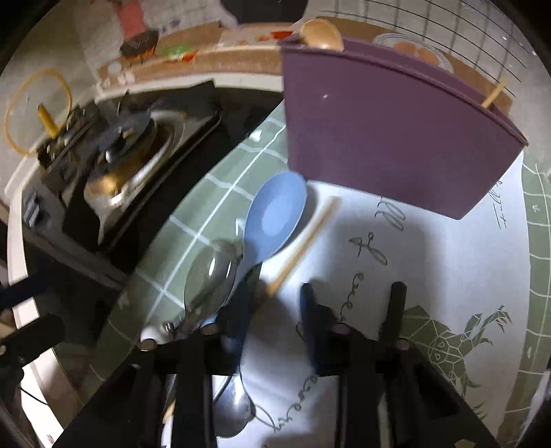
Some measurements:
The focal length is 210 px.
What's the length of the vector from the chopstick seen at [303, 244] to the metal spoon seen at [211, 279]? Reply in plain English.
A string stretched from the chopstick seen at [303, 244] to the metal spoon seen at [211, 279] would measure 2.6 in.
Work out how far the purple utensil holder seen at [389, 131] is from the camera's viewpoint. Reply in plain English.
Relative to the camera, the purple utensil holder seen at [389, 131] sits at a depth of 4.1 in.
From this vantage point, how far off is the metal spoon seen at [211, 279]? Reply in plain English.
The camera sees the metal spoon seen at [211, 279] at a depth of 5.2 in.
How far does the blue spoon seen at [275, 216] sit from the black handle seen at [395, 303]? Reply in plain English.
The direct distance between the black handle seen at [395, 303] and the blue spoon seen at [275, 216] works out to 4.0 in.
